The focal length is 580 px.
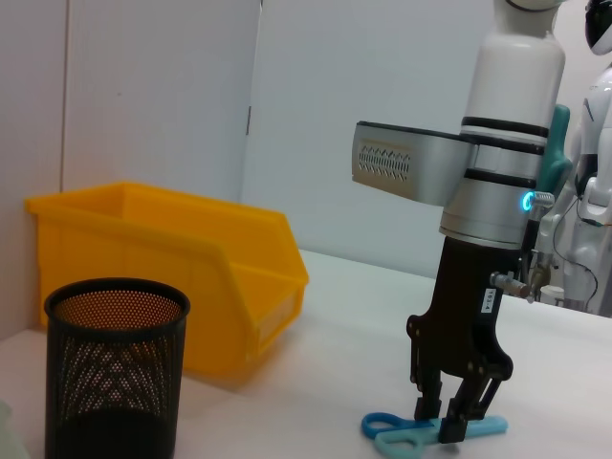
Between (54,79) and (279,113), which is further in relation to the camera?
(279,113)

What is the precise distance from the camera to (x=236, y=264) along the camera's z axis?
0.585m

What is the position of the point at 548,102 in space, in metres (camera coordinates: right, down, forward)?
(0.157, -0.082, 0.372)

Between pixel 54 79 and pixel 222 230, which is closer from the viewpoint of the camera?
pixel 54 79

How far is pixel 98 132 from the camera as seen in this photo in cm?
56.8

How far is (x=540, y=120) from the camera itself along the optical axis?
37.1 centimetres

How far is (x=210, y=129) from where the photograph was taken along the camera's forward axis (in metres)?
0.782

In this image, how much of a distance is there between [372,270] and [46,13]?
1.734ft

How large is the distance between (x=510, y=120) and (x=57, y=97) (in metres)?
0.370

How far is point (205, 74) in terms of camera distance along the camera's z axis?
73.6 cm

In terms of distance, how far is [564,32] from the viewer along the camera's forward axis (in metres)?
2.102

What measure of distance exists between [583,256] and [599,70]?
728 mm

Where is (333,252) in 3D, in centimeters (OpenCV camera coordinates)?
(5.2, 3.2, 88.8)

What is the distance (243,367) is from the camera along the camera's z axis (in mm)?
508

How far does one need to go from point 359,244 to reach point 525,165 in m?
0.508

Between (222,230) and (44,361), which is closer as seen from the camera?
(44,361)

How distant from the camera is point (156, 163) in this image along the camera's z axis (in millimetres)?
675

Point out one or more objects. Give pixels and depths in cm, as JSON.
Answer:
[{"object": "scissors", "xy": [402, 436], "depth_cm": 42.9}]
